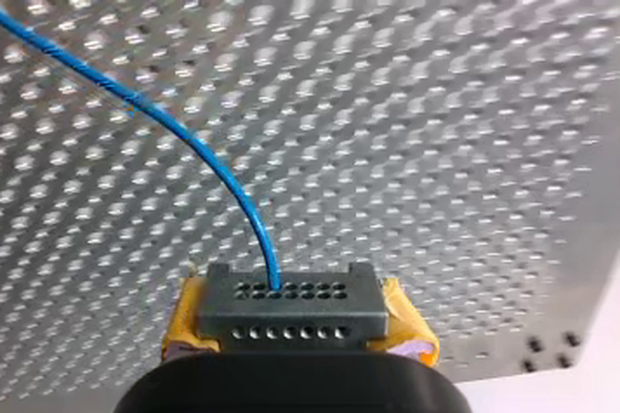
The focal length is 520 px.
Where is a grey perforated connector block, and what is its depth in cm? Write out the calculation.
Pixel: (323, 314)
Edge pixels: (198, 308), (384, 308)
Size in the image = 384 − 198 = 186 px
Actual size ≈ 4.0 cm
Distance from the camera = focal length × actual size / size in the image = 520 × 4.0 / 186 = 11.2 cm
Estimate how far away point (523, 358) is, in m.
0.448
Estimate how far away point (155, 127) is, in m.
0.286
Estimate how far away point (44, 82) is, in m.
0.267
